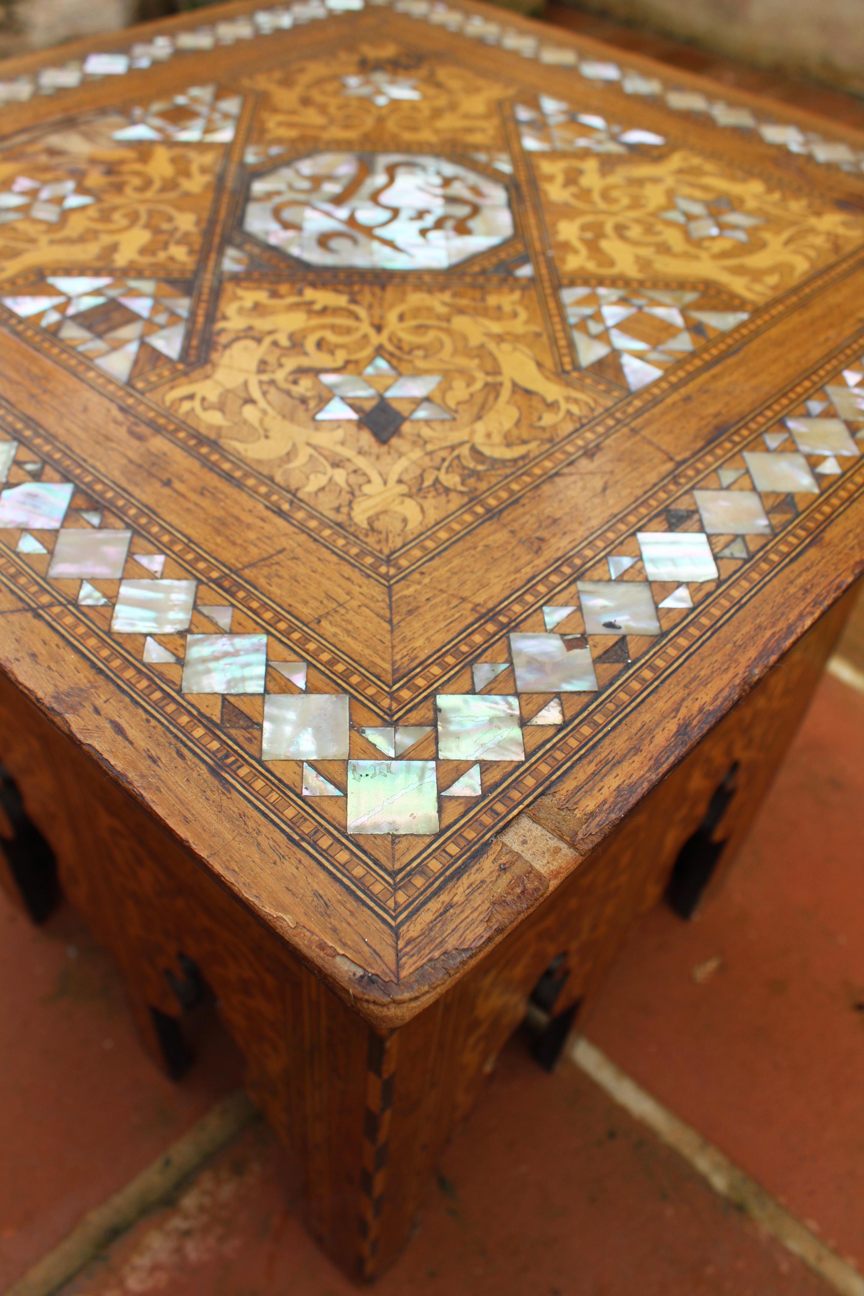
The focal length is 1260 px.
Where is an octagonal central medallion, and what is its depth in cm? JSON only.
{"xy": [378, 210], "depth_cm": 54.7}
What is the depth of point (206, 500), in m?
0.42
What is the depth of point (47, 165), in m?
0.56
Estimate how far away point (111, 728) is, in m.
0.36
